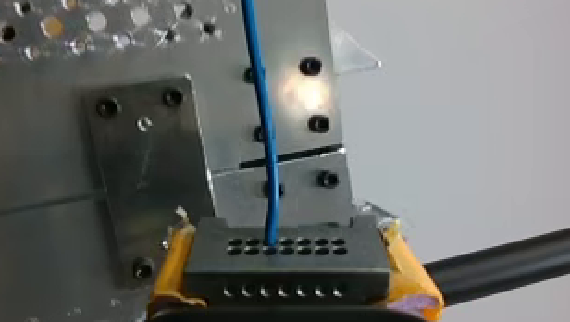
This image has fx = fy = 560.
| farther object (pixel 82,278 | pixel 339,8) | Pixel 339,8 |
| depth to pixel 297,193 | 29.2 centimeters |
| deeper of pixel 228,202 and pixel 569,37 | Pixel 569,37 |
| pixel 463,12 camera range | 34.1 centimeters |
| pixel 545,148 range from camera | 37.0 centimeters |
